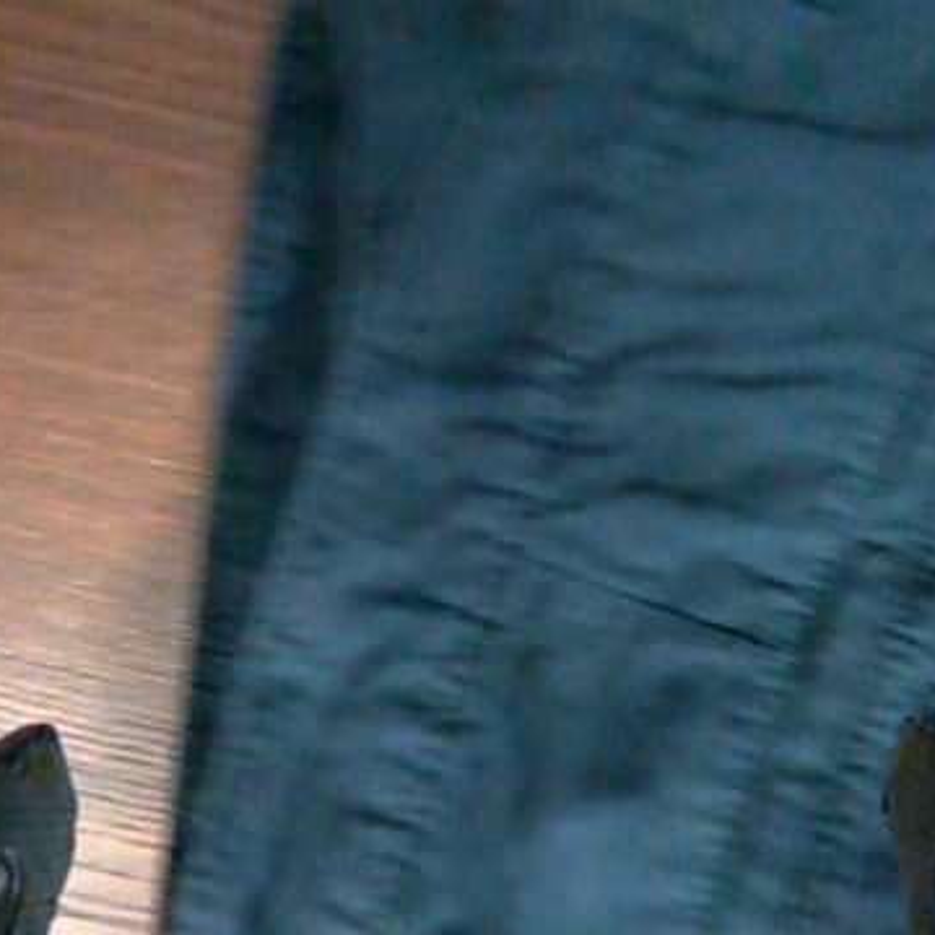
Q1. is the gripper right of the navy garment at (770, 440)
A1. No

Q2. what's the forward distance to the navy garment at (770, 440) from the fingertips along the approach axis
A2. About 8.5 centimetres, forward only.

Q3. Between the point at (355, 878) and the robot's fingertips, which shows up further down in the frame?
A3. In the frame, the point at (355, 878) appears further down.

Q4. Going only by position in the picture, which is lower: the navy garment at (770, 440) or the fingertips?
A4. The fingertips are lower in the picture.

